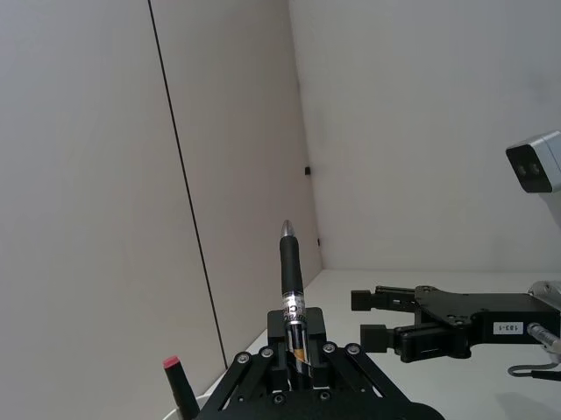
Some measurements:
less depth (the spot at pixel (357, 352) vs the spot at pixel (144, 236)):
The spot at pixel (357, 352).
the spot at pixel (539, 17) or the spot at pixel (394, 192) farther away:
The spot at pixel (394, 192).
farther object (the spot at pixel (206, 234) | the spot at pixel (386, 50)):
The spot at pixel (386, 50).
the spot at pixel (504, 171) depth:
64.7cm.
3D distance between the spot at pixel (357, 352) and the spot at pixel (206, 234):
39.9cm.
